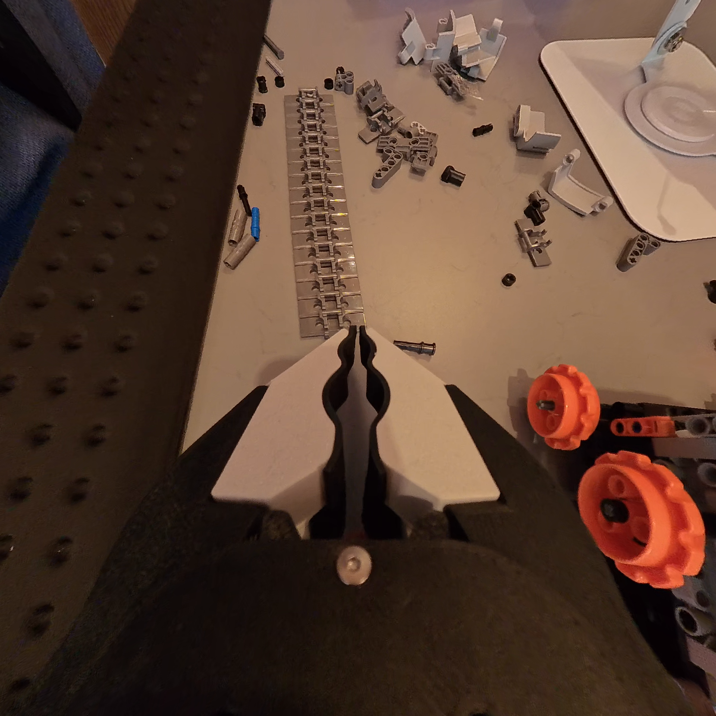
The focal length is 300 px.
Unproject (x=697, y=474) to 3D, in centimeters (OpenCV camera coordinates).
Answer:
(11.9, 4.1, 10.5)

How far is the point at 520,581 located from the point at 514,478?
0.02 meters

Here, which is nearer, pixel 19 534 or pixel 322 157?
pixel 19 534

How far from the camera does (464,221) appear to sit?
0.688ft

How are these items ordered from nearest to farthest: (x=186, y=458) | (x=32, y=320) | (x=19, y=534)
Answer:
1. (x=186, y=458)
2. (x=19, y=534)
3. (x=32, y=320)

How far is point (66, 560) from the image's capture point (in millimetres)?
117

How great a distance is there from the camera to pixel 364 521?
0.479 feet

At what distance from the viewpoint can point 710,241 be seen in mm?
216

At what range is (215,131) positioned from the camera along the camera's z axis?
0.649ft

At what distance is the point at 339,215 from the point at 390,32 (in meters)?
0.22

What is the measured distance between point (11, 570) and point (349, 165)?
10.89 inches

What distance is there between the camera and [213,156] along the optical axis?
192mm

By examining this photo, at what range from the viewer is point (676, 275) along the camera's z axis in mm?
205

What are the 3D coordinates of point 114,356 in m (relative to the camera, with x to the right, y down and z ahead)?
(-0.117, -0.001, 0.144)

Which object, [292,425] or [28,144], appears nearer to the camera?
[292,425]

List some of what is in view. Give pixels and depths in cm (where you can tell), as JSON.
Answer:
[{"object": "dark built model", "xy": [689, 437]}, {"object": "grey table", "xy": [426, 271], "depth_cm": 19.5}, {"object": "long grey linked track", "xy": [321, 209], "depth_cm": 20.5}, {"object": "black studded strip", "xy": [108, 232], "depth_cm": 16.5}]

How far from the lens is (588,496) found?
0.12 metres

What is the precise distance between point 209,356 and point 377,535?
0.422ft
